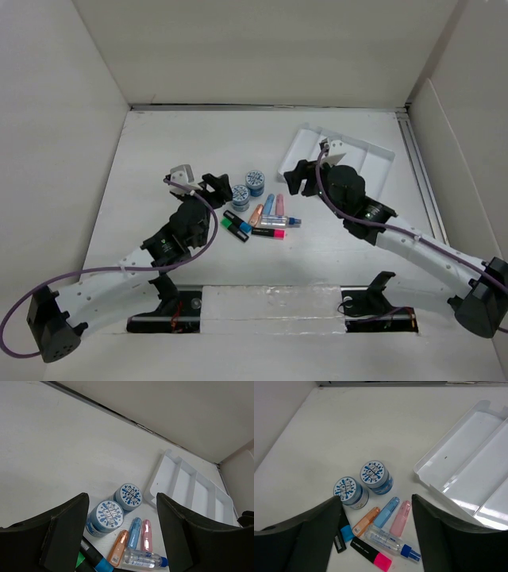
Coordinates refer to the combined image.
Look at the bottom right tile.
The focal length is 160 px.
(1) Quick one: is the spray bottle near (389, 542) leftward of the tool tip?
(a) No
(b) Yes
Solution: a
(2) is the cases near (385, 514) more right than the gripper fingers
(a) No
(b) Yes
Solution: b
